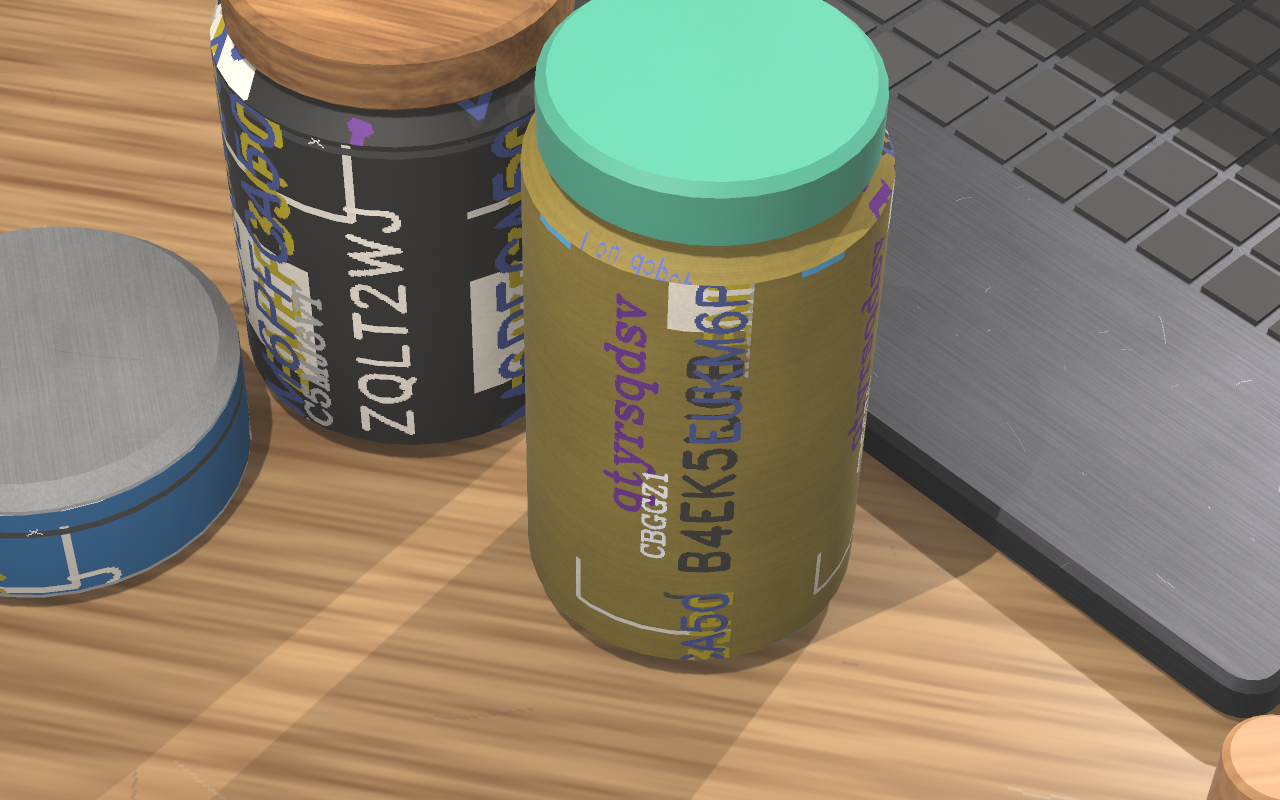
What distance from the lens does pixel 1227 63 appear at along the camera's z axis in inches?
25.74

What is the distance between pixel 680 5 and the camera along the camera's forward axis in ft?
1.552

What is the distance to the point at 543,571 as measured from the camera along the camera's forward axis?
0.536 metres

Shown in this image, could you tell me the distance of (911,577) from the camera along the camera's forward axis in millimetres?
551

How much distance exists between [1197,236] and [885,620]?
134 millimetres

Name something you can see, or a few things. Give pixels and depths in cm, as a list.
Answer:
- jar (700, 314): 45.6 cm

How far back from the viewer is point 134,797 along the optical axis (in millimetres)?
508

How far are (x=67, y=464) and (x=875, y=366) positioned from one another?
179 mm

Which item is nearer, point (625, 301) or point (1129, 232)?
point (625, 301)

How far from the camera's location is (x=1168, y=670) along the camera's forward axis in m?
0.531

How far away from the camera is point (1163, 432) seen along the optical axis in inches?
22.26

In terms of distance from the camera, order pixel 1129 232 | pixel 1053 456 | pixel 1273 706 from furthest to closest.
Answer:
pixel 1129 232 → pixel 1053 456 → pixel 1273 706

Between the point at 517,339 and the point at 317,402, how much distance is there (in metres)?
0.047

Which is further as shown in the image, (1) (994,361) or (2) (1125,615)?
(1) (994,361)

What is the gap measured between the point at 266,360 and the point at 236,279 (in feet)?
0.150

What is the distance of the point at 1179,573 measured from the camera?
537mm

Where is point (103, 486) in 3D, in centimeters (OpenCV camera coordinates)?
(-10.9, 1.8, 52.2)

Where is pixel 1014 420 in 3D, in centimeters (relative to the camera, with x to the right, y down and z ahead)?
(8.3, 0.5, 56.7)
